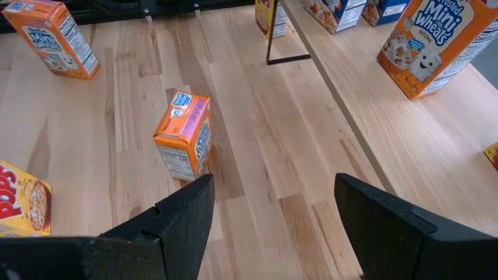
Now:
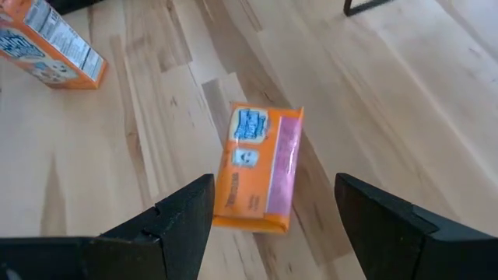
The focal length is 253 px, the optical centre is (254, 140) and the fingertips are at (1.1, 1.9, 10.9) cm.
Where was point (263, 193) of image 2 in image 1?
[180, 127]
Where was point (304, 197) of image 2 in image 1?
[215, 163]
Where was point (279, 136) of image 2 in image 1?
[194, 106]
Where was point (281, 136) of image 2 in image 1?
[195, 106]
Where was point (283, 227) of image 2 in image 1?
[187, 143]
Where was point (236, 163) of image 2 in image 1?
[171, 114]
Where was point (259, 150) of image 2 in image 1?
[183, 110]
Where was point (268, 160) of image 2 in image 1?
[186, 115]
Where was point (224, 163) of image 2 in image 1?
[165, 114]
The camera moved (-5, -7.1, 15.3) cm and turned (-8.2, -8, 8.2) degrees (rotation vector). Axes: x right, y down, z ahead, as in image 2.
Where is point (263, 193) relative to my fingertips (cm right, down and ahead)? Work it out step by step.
In image 1: (180, 127)
Lens distortion: small
Corrected for the turn = (180, 127) rotated by (8.2, 8, -8.2) degrees = (213, 99)
Disparity in y = 99 - 193 = -94 px
Pixels from centre = 99 - 140 = -41 px
Depth = (focal length * move down - pixels from centre * move ahead) / disparity = (253 * (-7.1) - (-41) * 15.3) / (-94) = (-1796.3 - (-627.3)) / (-94) = -1169 / (-94) = 12.4 cm
Right of the camera = (x - centre x) * depth / focal length = (263 - 254) * 12.4 / 253 = 0.4 cm
Down from the camera = (y - centre y) * depth / focal length = (193 - 140) * 12.4 / 253 = 2.6 cm
Offset = (right, down, depth) - fingertips = (0.4, 2.6, 12.4) - (1.1, 1.9, 10.9) = (-0.7, 0.7, 1.5) cm
Is that point where the fingertips would close? maybe
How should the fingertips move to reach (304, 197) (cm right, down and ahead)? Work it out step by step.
In image 1: (215, 163)
Lens distortion: small
Corrected for the turn = (215, 163) rotated by (8.2, 8, -8.2) degrees = (252, 129)
Disparity in y = 129 - 197 = -68 px
Pixels from centre = 129 - 140 = -11 px
Depth = (focal length * move down - pixels from centre * move ahead) / disparity = (253 * (-7.1) - (-11) * 15.3) / (-68) = (-1796.3 - (-168.3)) / (-68) = -1628 / (-68) = 23.9 cm
Right of the camera = (x - centre x) * depth / focal length = (304 - 254) * 23.9 / 253 = 4.7 cm
Down from the camera = (y - centre y) * depth / focal length = (197 - 140) * 23.9 / 253 = 5.4 cm
Offset = (right, down, depth) - fingertips = (4.7, 5.4, 23.9) - (1.1, 1.9, 10.9) = (3.6, 3.5, 13.0) cm
Is that point where the fingertips would close? no
